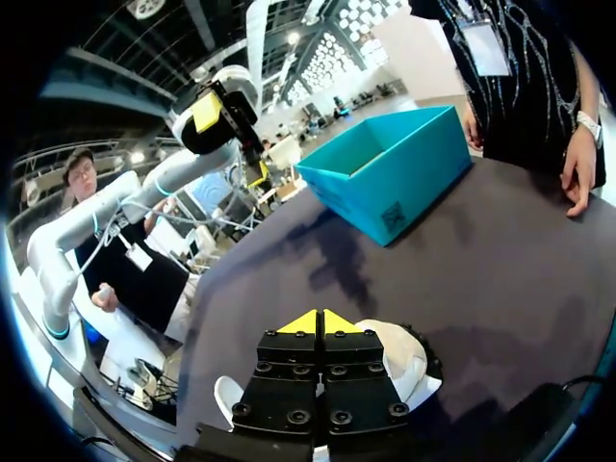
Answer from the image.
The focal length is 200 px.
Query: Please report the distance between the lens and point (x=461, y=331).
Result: Around 0.169 m.
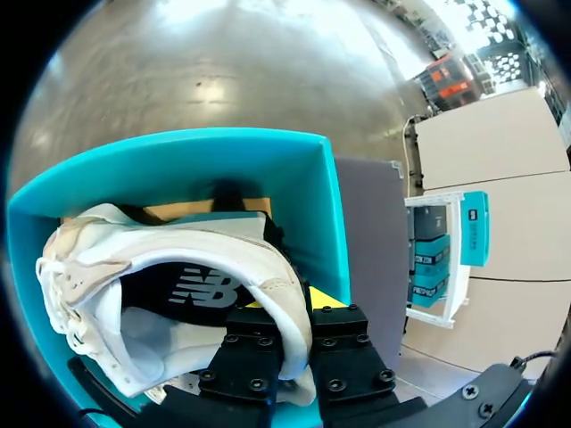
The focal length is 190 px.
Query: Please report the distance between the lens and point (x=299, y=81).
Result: Around 1.207 m.
